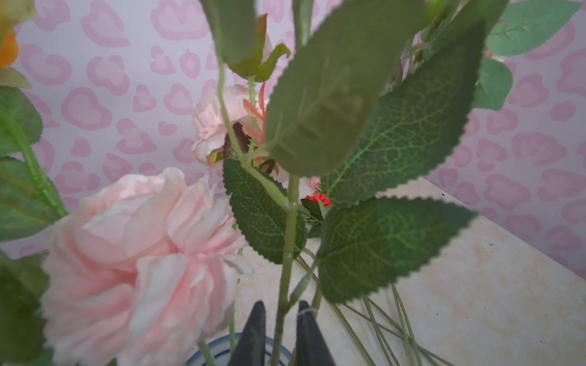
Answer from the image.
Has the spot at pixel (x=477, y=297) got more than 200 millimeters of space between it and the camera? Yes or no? Yes
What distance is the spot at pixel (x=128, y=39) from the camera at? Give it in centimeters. Approximately 38.3 centimeters
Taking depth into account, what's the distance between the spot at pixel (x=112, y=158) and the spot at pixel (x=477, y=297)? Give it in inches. Approximately 29.3 inches
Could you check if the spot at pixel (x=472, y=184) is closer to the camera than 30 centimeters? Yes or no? No
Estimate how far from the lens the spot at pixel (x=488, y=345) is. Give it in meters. Approximately 0.382 meters
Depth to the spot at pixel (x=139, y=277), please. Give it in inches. Approximately 2.7 inches
